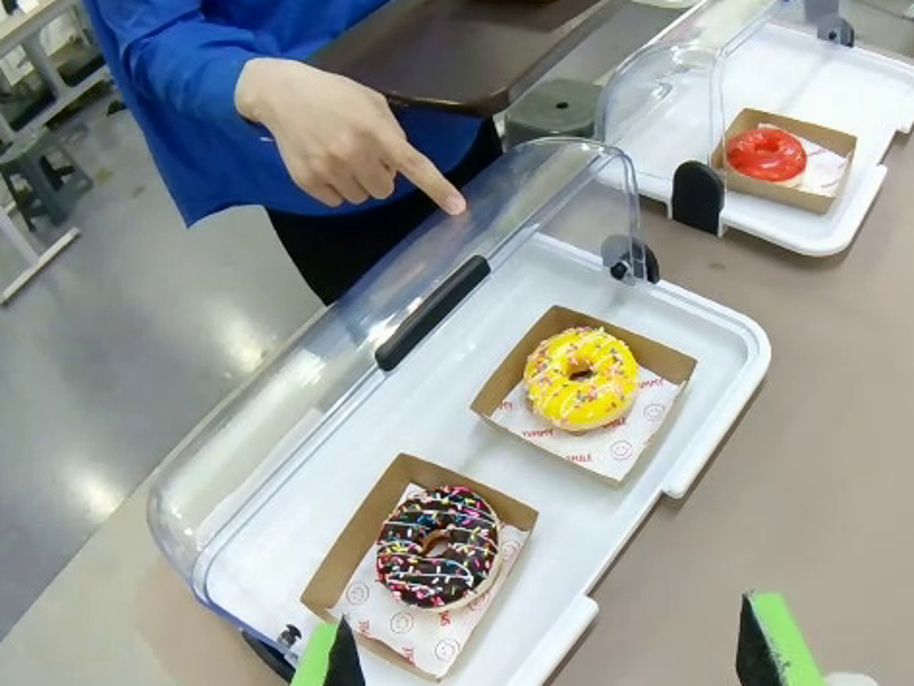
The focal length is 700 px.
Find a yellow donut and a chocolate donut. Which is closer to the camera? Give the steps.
Yellow donut: at (582, 375), depth ≈ 58.4 cm
Chocolate donut: at (439, 536), depth ≈ 49.9 cm
Depths: 49.9 < 58.4
Answer: chocolate donut
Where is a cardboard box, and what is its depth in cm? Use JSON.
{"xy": [835, 140], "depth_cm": 70.3}
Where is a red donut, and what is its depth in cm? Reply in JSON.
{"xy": [762, 153], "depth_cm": 68.5}
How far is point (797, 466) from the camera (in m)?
0.52
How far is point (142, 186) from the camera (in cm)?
275.5
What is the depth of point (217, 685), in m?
0.49
